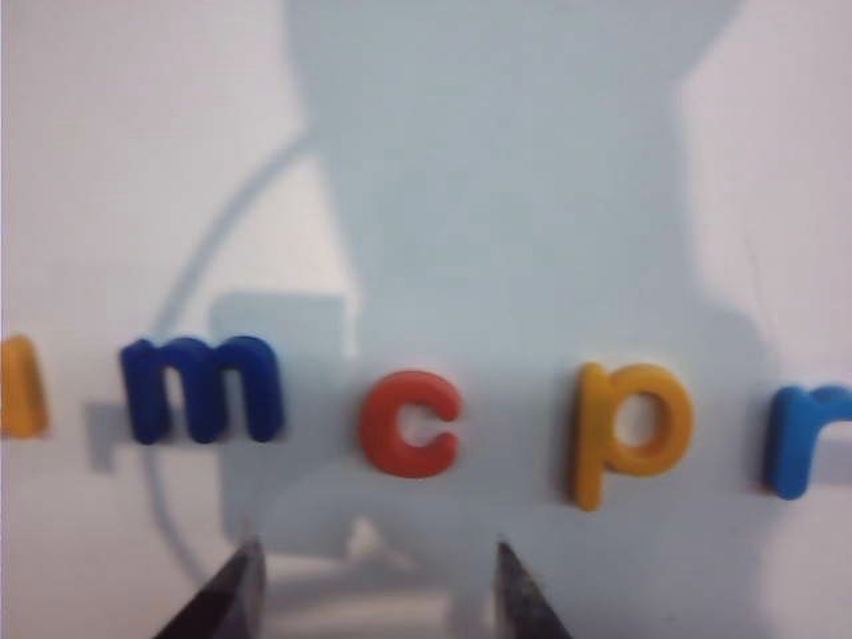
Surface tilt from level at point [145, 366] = 3°
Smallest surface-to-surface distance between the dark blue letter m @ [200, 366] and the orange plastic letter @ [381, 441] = 0.02 m
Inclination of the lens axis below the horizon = 75°
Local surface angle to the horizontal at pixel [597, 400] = 3°
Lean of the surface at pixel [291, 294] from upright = 90°
